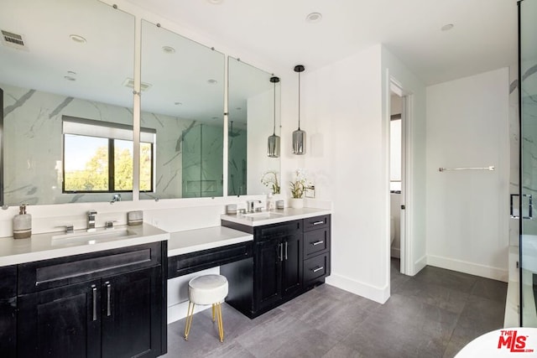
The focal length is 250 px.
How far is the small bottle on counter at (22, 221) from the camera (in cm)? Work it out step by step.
Edges: (22, 204), (22, 238)
Physical span ≈ 21.6 cm
Apparent span = 238 - 204 = 34 px
Distance from the camera = focal length · physical span / apparent span = 250 · 21.6 / 34 = 158.8 cm
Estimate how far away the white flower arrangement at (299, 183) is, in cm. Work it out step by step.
Edges: (298, 169), (298, 198)
Physical span ≈ 39.6 cm
Apparent span = 198 - 169 = 29 px
Distance from the camera = focal length · physical span / apparent span = 250 · 39.6 / 29 = 341.4 cm
